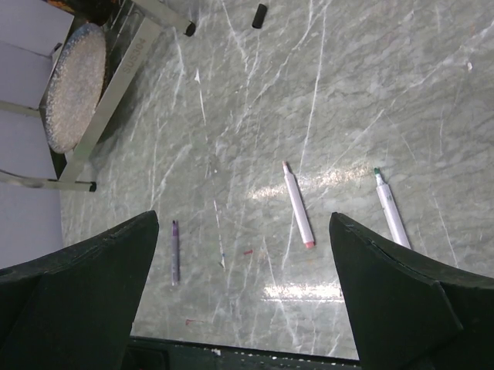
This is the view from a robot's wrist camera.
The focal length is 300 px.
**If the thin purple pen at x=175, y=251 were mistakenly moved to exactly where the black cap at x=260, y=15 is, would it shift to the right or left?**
Right.

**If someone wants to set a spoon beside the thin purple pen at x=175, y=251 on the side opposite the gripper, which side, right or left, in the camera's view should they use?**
Left.

